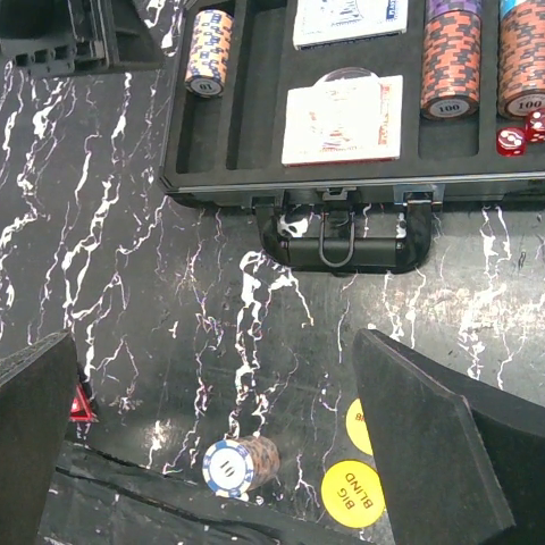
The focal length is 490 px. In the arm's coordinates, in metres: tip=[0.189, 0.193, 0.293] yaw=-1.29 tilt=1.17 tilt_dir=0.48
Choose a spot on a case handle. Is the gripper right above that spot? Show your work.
Case handle: pixel (376, 254)
Going straight down, the gripper lands at: (367, 379)
Gap right in the picture ≈ 0.019 m
Gap up in the picture ≈ 0.097 m
Picture right, in the arm's axes = (cos(yaw), sin(yaw)) = (cos(-1.29), sin(-1.29)) = (0.277, -0.961)
Picture up, in the arm's axes = (-sin(yaw), cos(yaw)) = (0.961, 0.277)
Move = gap right * picture right + gap up * picture up = 0.019 * (0.277, -0.961) + 0.097 * (0.961, 0.277) = (0.098, 0.009) m
Target = tip + move = (0.189, 0.193) + (0.098, 0.009) = (0.287, 0.202) m
Distance to move = sqrt(0.098^2 + 0.009^2) = 0.098 m
Lined up (within 0.02 m)? 0.098 >= 0.02, so no
